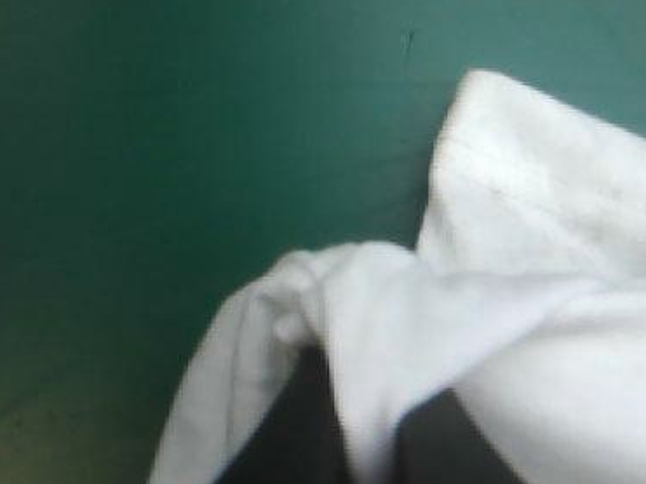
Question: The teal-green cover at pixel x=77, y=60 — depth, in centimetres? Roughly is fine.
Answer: 19 centimetres

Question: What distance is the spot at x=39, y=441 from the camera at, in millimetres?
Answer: 189 millimetres

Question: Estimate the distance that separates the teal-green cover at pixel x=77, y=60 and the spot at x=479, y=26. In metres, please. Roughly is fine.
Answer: 0.09 metres

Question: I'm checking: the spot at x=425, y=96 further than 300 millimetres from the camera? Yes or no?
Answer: no

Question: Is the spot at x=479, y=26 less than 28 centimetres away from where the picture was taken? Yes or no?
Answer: yes

